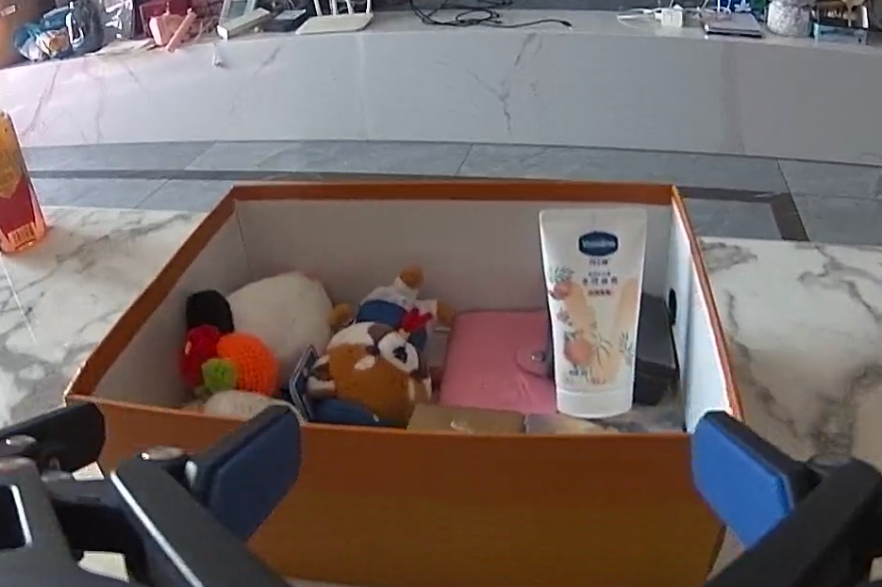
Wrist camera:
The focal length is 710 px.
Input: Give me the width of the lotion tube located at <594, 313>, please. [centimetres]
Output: Looks like 4.9 centimetres.
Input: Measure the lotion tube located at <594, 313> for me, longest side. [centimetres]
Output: Probably 11.5 centimetres.
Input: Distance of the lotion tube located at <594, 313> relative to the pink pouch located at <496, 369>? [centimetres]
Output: The distance is about 8.7 centimetres.
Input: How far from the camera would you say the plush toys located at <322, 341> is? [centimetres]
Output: 40.6 centimetres or so.
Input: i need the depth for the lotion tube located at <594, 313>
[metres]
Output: 0.377 metres from the camera.
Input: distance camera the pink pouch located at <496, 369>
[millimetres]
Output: It's about 433 millimetres away.
